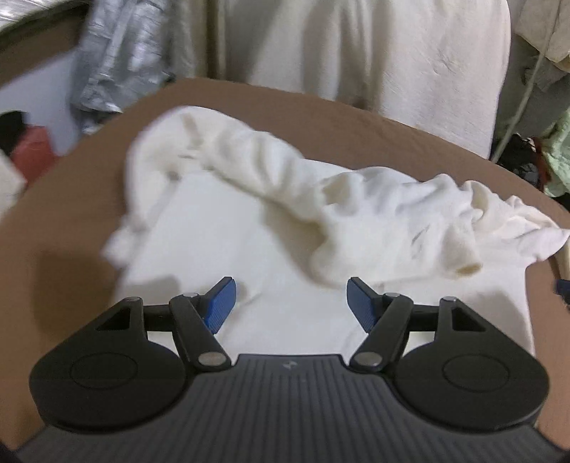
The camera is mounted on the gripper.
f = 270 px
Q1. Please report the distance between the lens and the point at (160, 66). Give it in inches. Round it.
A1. 29 inches

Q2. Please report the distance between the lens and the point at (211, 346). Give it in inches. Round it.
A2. 3 inches

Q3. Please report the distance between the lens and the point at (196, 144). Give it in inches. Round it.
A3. 13 inches

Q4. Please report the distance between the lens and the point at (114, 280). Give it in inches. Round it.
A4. 10 inches

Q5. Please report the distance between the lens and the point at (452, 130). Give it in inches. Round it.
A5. 25 inches

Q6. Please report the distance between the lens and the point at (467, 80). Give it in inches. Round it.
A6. 21 inches

